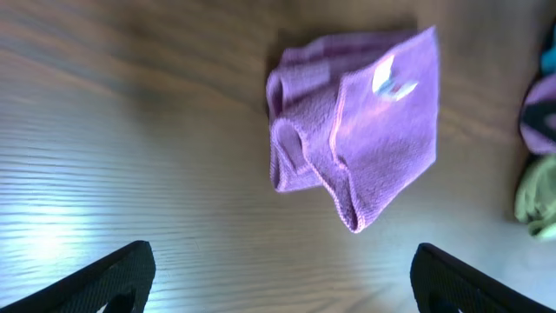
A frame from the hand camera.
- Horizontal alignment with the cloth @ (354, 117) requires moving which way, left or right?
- Right
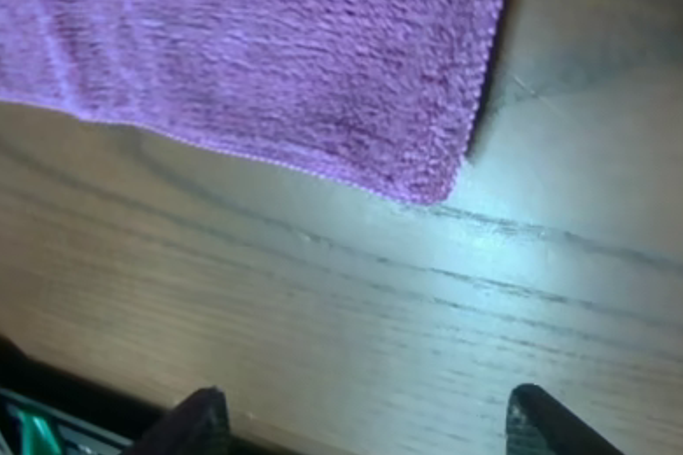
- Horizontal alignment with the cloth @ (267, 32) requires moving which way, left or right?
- Left
